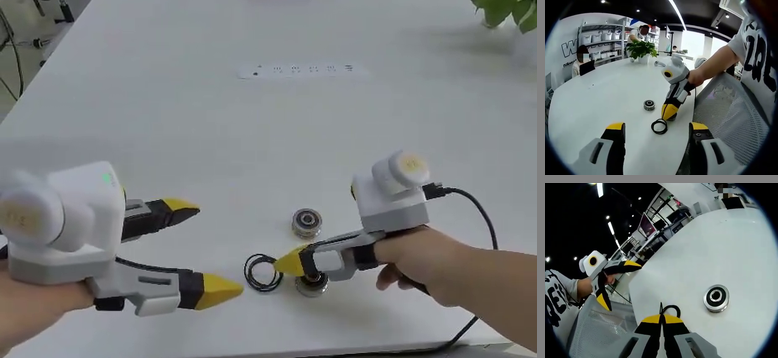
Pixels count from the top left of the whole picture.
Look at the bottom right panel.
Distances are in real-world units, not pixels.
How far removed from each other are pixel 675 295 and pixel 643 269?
0.393 meters

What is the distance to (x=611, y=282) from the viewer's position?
0.234m

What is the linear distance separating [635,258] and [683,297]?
12.267 ft

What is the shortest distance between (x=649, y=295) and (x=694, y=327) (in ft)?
0.583

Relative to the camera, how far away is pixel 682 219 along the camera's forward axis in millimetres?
1691

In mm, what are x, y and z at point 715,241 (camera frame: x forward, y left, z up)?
(190, -178, 115)

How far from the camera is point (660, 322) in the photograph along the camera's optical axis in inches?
3.07

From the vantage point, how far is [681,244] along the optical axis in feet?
1.187

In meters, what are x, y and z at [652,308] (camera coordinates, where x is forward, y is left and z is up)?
(0.194, 0.026, -0.086)

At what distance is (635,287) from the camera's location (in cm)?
38.5

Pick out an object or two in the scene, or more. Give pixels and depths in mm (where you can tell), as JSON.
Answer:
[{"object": "thin black rubber ring", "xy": [671, 306]}, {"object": "silver metal wheel", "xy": [716, 298], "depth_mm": 87}]

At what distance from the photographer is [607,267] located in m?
0.184

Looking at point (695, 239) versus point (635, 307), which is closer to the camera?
point (635, 307)

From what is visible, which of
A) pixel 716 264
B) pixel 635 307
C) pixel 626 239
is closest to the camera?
pixel 716 264

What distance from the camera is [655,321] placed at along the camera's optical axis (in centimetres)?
7.9

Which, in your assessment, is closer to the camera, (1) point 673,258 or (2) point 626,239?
(1) point 673,258

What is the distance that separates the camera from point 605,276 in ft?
0.666

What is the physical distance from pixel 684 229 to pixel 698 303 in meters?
0.628
